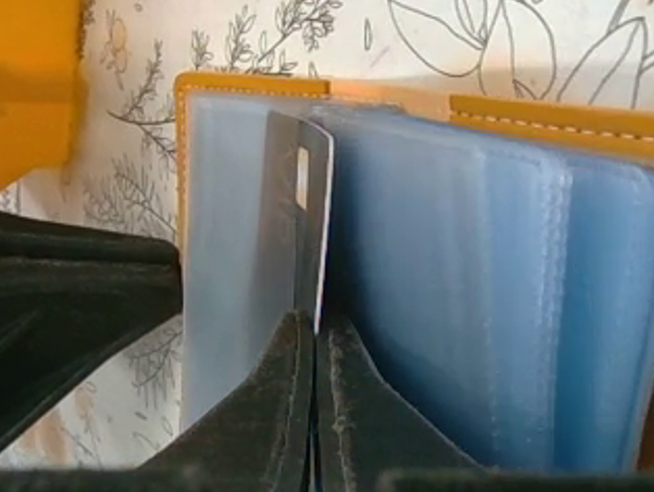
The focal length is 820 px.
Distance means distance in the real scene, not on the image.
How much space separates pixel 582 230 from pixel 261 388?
0.05 metres

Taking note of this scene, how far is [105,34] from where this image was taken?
0.25 metres

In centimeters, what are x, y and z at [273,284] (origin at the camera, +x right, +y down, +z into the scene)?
(-1.1, 0.8, 17.2)

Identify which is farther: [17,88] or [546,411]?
[17,88]

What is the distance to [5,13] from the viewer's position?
24.8cm

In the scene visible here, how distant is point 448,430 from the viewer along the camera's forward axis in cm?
13.0

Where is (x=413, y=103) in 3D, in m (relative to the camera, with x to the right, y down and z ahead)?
(0.016, -0.026, 0.147)

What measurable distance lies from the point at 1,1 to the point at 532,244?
0.650ft

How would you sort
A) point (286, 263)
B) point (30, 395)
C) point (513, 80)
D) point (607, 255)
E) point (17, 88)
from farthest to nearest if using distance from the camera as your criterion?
point (17, 88) → point (30, 395) → point (286, 263) → point (513, 80) → point (607, 255)

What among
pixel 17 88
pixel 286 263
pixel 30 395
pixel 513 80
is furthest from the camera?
pixel 17 88

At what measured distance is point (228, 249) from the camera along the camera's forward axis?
18.7 cm

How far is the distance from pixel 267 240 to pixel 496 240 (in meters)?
0.07

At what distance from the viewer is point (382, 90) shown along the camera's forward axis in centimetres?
15.4

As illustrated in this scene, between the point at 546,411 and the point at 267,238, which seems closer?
the point at 546,411

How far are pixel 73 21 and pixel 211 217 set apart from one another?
0.378ft

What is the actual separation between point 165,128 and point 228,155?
0.05 metres

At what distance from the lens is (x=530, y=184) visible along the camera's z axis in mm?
114

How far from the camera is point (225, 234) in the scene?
0.19 meters

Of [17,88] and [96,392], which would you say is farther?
[96,392]

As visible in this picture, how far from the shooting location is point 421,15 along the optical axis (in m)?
0.14

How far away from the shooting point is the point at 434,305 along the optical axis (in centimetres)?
13.0

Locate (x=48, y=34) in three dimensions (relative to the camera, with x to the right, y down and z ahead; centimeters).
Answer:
(-9.0, -6.8, 26.1)
